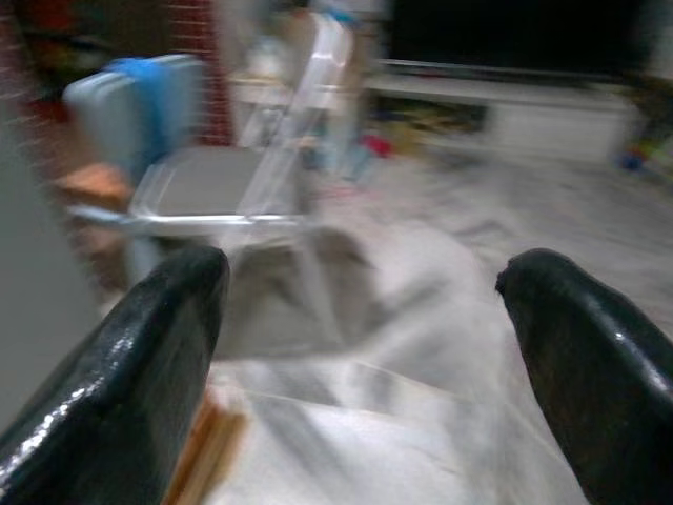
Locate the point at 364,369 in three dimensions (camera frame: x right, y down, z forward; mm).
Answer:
(69, 291, 1033)

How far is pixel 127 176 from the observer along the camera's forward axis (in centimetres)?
106.2

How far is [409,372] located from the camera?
3.349ft

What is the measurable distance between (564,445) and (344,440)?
0.89 meters

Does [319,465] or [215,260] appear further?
[319,465]

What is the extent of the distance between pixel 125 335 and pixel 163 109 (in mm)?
1138

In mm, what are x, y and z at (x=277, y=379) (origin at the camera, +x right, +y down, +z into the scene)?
(-138, 308, 1017)

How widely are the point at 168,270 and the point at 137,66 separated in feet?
3.50

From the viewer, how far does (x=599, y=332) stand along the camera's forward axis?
0.07 m

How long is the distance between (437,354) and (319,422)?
341 millimetres

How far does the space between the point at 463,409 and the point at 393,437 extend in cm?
16.9

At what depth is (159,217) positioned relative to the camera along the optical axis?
87.2cm

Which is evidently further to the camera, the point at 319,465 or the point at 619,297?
the point at 319,465

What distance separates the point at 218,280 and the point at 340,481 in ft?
2.81

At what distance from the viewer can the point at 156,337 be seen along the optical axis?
0.07m

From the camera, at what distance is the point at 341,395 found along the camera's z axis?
0.98m

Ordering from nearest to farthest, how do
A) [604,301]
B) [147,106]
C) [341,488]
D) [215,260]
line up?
[604,301] → [215,260] → [341,488] → [147,106]

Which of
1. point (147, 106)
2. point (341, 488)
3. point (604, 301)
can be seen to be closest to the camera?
point (604, 301)

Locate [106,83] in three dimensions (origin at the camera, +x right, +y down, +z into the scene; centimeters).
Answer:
(-49.8, -35.9, 93.7)

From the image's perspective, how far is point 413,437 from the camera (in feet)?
2.93

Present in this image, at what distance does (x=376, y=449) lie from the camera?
0.87m

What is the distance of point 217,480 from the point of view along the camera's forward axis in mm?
829

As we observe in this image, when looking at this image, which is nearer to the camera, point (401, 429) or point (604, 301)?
point (604, 301)
